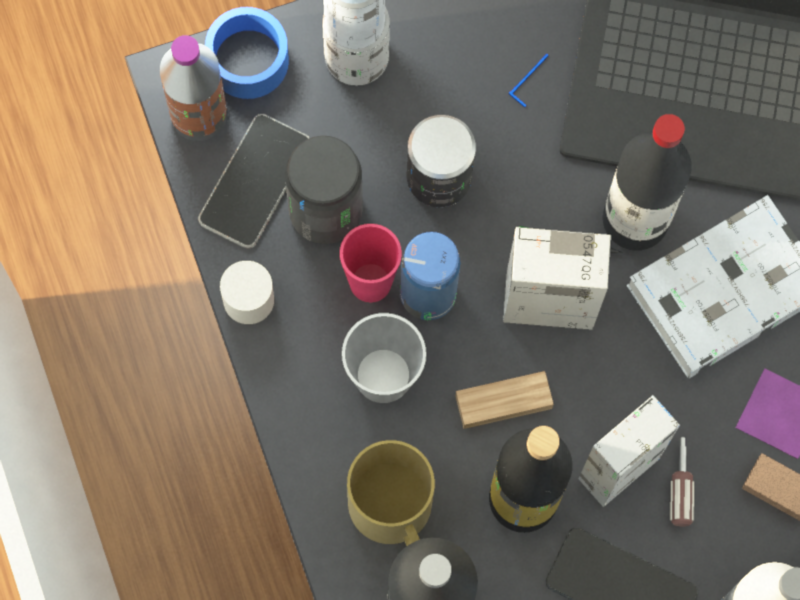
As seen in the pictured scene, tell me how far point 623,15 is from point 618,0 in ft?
0.063

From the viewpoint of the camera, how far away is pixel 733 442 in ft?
8.274

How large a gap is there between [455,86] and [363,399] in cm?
38.5

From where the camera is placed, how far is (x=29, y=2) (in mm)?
3501

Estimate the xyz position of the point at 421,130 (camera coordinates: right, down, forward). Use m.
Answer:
(0.024, -0.186, 2.499)

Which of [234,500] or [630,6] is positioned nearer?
[630,6]

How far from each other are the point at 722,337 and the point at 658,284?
0.301 feet

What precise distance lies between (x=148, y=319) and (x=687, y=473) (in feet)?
3.695

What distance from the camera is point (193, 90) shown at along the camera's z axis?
2.465 metres

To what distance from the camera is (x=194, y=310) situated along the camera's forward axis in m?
3.373

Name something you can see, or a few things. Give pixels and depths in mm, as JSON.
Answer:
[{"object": "box", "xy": [556, 278], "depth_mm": 2394}]

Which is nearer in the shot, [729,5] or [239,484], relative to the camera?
[729,5]

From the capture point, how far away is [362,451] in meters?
2.400

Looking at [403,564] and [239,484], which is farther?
[239,484]

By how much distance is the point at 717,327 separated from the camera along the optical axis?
2.521 metres

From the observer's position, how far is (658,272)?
2.537 meters

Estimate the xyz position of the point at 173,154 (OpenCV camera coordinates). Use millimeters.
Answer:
(-258, -166, 2604)

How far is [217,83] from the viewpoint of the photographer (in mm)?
2489
